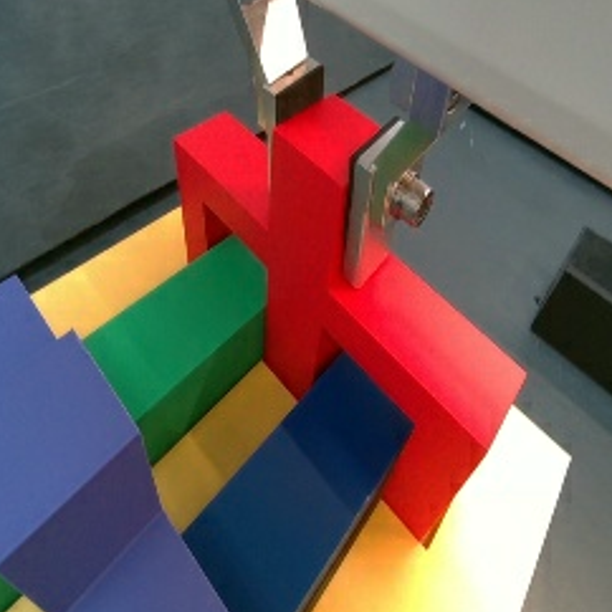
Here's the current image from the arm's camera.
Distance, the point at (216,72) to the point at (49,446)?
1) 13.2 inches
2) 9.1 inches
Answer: 1
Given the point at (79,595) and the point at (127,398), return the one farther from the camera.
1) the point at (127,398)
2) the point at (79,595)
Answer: 1
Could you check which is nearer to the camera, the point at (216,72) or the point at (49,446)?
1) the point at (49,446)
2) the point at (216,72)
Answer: 1
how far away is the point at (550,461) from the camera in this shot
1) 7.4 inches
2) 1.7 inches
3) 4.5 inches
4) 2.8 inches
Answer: 1
